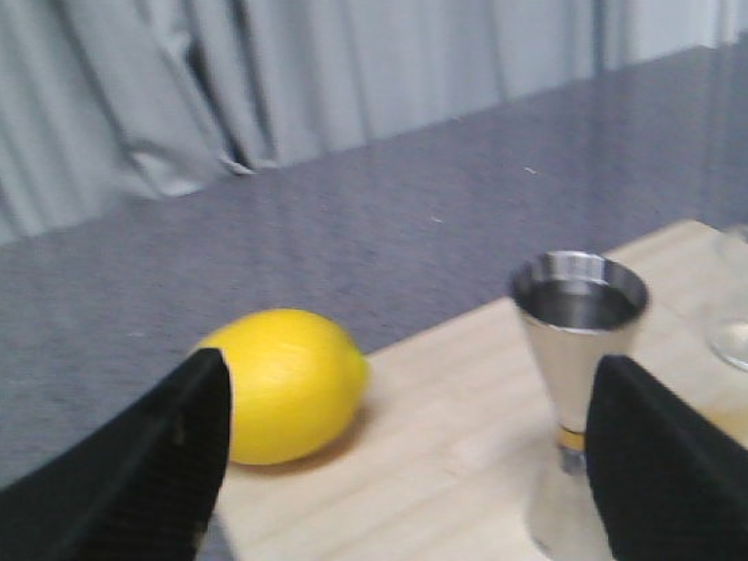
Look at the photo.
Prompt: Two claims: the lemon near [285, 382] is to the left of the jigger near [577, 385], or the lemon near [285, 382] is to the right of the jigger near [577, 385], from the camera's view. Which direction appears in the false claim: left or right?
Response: right

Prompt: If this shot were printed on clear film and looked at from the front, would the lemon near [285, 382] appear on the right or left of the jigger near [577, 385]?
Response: left

